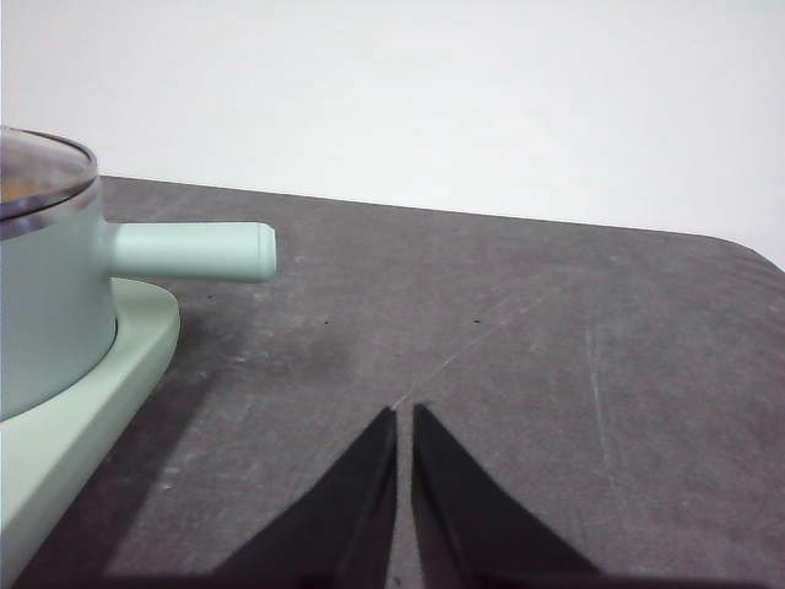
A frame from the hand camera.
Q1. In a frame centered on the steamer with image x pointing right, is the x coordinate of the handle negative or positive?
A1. Positive.

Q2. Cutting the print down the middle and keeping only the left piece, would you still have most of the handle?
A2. Yes.

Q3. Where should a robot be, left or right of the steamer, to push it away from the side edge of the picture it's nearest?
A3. Left.

